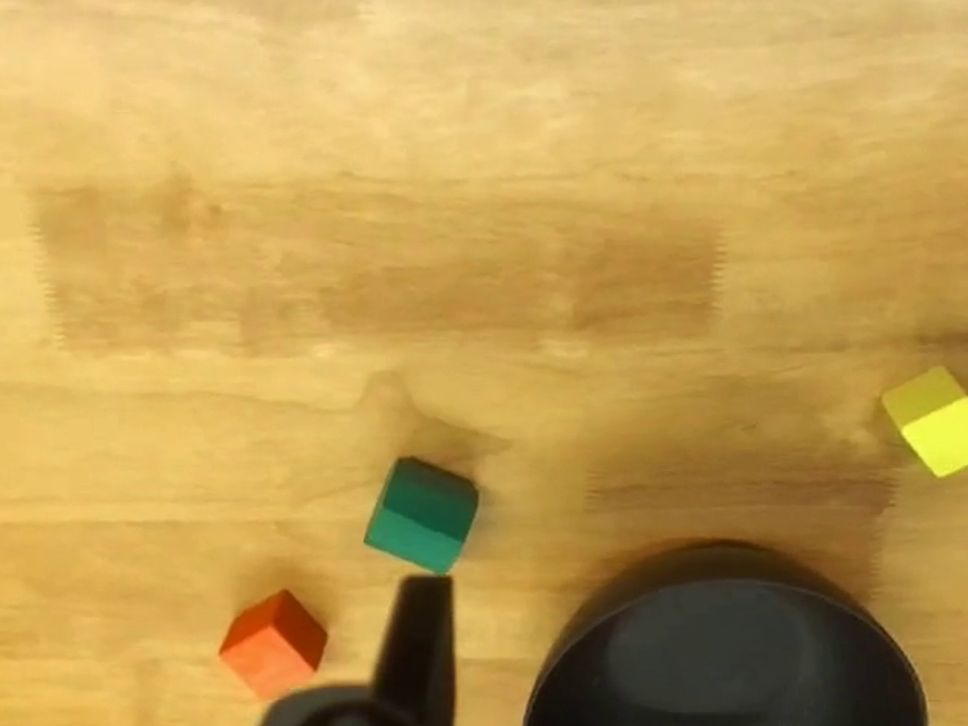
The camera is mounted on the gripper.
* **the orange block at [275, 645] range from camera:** 50.3 cm
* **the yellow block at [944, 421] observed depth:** 44.1 cm
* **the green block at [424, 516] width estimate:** 3.9 cm
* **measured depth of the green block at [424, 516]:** 46.3 cm
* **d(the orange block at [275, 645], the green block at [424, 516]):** 10.0 cm
